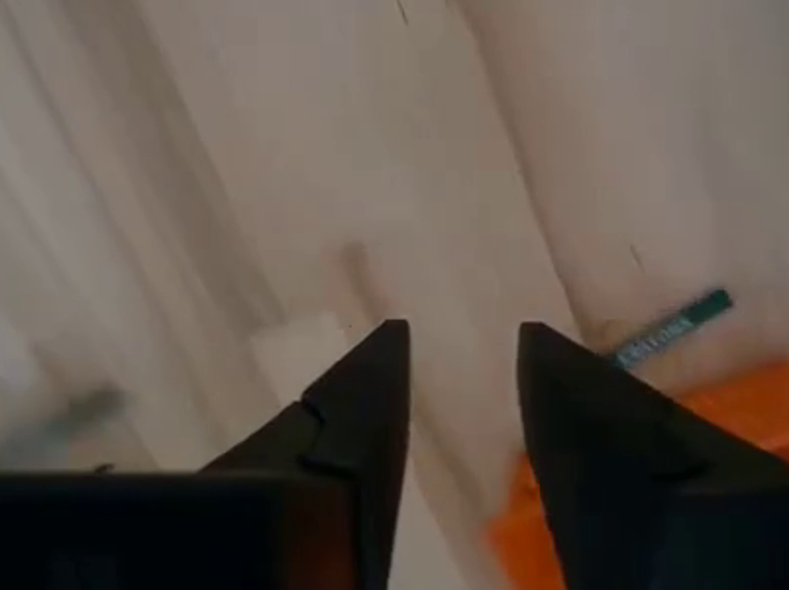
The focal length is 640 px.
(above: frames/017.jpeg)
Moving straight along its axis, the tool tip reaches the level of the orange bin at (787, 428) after 9.0 cm.
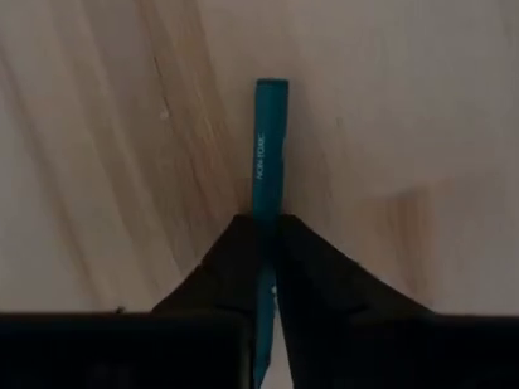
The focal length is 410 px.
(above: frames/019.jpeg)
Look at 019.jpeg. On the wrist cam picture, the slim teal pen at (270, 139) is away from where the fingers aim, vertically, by 2.8 cm up.
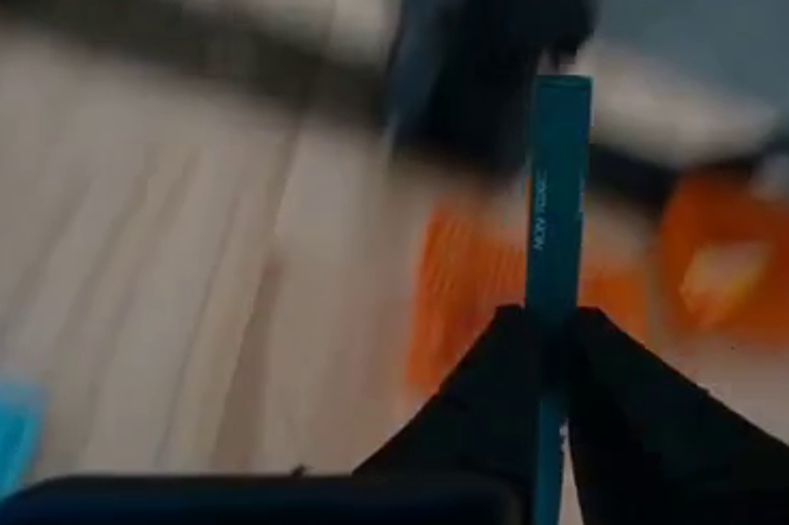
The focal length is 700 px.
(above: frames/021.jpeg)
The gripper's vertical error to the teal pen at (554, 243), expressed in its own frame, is 1.8 cm up.
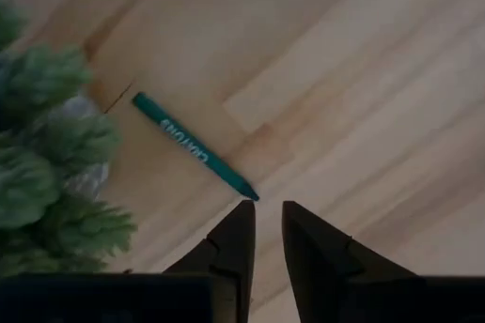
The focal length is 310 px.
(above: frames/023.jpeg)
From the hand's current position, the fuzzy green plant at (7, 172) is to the left.
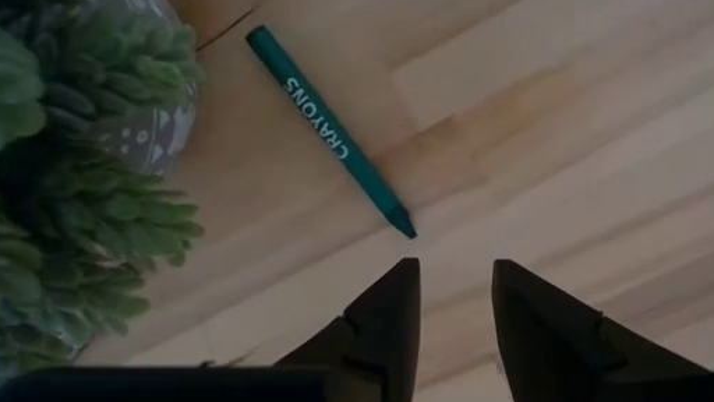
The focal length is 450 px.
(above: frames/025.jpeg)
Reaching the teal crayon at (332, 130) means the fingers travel 4.1 cm to the left, 2.6 cm up and 5.8 cm forward.
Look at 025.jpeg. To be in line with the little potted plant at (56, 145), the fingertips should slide 7.4 cm to the left.
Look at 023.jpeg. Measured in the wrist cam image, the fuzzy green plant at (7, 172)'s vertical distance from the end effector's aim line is 3.0 cm up.
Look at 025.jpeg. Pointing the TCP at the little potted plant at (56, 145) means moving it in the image up.
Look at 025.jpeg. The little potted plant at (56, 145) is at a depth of 7.8 cm.
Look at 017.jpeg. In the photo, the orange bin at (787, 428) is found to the right of the gripper.
